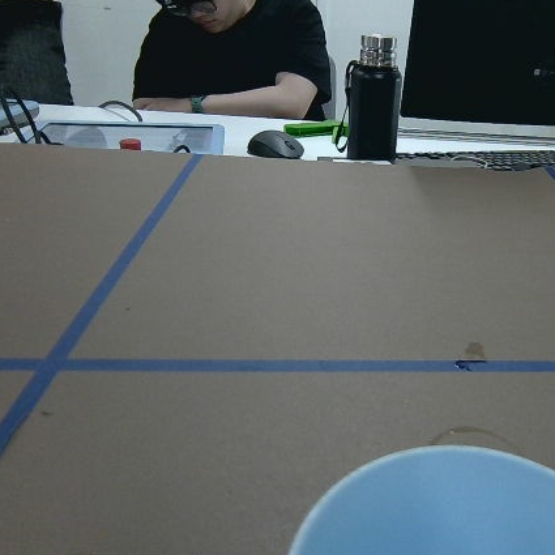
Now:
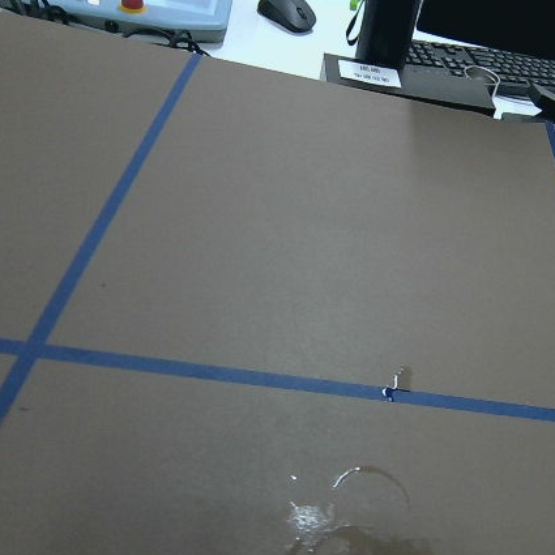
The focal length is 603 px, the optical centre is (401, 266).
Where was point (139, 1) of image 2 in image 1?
[137, 145]
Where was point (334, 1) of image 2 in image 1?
[318, 139]
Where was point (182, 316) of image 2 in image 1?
[217, 325]
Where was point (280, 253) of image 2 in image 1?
[312, 272]
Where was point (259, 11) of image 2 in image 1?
[249, 151]
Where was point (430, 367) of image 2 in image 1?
[501, 341]
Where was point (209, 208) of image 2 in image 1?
[231, 247]
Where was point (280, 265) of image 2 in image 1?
[314, 280]
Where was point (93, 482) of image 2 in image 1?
[134, 472]
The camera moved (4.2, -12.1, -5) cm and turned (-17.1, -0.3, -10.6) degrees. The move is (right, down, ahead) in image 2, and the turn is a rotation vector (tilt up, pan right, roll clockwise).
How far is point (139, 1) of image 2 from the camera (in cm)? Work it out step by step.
Same point in image 1: (137, 145)
Lens distortion: small
Without the rotation = (137, 145) rotated by (17.1, 0.3, 10.6) degrees = (155, -114)
Parallax in y = -114 − 1 = -115 px
Pixels from centre = -114 − 266 = -380 px
Depth = (focal length × move down − pixels from centre × move ahead) ÷ parallax = (603 × (-12.1) − (-380) × (-5)) ÷ (-115) = (-7296.3 − 1900) ÷ (-115) = -9196.3 ÷ (-115) = 80.0 cm
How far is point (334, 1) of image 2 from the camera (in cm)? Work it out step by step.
Same point in image 1: (318, 139)
Lens distortion: small
Without the rotation = (318, 139) rotated by (17.1, 0.3, 10.6) degrees = (357, -82)
Parallax in y = -82 − 1 = -83 px
Pixels from centre = -82 − 266 = -348 px
Depth = (focal length × move down − pixels from centre × move ahead) ÷ parallax = (603 × (-12.1) − (-348) × (-5)) ÷ (-83) = (-7296.3 − 1740) ÷ (-83) = -9036.3 ÷ (-83) = 108.9 cm
